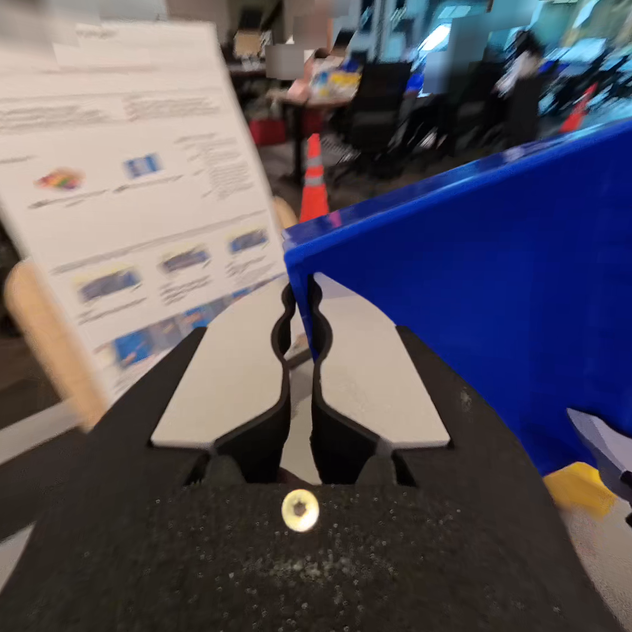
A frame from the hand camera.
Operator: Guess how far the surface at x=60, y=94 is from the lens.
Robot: 292 millimetres.
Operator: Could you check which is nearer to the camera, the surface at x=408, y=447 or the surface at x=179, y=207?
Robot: The surface at x=408, y=447.
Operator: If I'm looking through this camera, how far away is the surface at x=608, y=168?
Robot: 174 millimetres.
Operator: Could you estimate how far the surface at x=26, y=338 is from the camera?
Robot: 1480 millimetres.
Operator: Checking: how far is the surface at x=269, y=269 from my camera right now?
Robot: 435 millimetres.
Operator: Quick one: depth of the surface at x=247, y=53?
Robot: 3379 millimetres.
